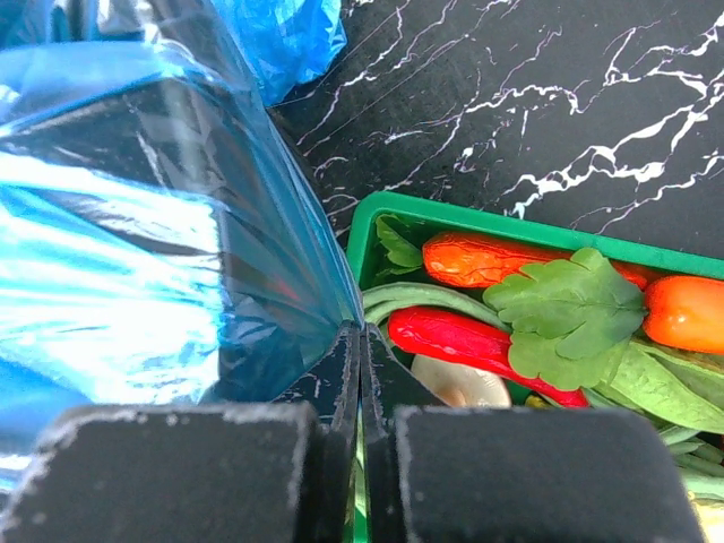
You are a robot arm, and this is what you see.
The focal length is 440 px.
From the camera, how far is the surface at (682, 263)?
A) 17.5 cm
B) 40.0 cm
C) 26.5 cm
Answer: C
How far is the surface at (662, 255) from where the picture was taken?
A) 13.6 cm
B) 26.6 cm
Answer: B
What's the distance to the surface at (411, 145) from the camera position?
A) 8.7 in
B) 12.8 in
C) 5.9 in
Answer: B
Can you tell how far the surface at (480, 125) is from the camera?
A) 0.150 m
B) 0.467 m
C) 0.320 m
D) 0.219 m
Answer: C
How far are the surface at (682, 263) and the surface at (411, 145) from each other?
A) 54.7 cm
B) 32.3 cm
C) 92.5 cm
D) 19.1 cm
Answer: D
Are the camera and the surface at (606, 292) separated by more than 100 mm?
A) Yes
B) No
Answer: A
